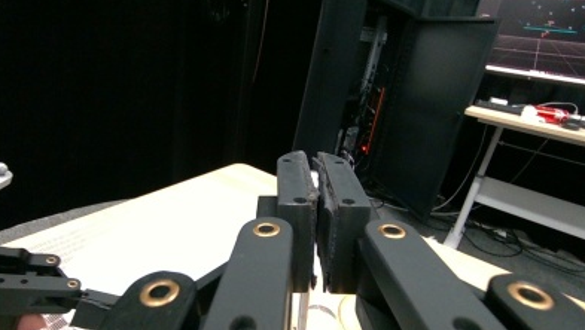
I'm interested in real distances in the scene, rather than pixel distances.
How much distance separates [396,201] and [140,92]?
1.589 metres

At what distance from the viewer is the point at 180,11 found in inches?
51.05

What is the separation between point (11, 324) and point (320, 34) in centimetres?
144.6

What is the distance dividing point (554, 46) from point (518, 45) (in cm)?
12.6

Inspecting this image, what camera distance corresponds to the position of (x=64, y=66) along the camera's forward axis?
3.477 feet

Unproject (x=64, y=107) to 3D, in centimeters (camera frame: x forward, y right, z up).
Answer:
(109.7, -79.2, 19.9)

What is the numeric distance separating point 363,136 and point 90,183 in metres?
1.524

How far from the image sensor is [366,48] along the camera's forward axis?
189.8 centimetres

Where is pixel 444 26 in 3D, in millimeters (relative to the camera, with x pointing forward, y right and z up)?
(1606, 742, 682)

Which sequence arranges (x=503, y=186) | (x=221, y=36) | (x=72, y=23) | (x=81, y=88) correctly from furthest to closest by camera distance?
1. (x=503, y=186)
2. (x=221, y=36)
3. (x=81, y=88)
4. (x=72, y=23)

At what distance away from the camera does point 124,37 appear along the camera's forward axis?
1169mm

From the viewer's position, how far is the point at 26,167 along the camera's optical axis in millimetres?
1065

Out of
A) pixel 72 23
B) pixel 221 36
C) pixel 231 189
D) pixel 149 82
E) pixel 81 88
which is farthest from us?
pixel 221 36

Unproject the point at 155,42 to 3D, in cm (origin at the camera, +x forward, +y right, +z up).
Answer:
(125.8, -53.9, 48.3)

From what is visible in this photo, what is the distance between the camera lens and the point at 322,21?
141.3cm

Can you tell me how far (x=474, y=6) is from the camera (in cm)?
172.7

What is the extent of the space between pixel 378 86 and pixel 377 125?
23.4 centimetres

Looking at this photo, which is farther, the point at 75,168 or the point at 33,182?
the point at 75,168

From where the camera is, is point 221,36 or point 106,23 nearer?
point 106,23

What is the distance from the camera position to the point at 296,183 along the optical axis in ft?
0.308

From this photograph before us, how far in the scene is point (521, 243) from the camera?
72.01 inches

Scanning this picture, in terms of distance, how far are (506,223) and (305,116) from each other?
1376 mm

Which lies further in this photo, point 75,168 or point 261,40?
point 261,40
